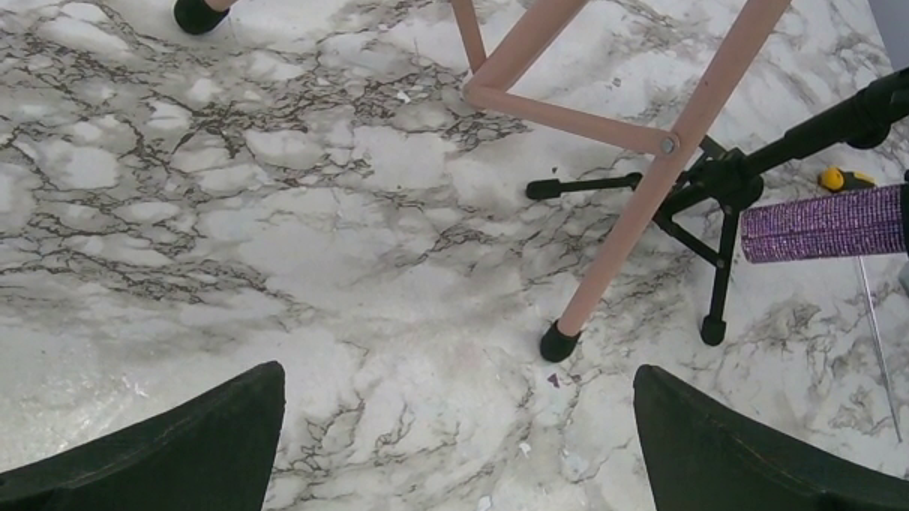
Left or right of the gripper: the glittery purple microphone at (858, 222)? Right
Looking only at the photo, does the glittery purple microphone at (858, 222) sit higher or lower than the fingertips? Higher
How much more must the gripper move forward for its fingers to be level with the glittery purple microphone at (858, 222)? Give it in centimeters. 15.3cm
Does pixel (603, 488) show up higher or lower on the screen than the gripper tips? Lower
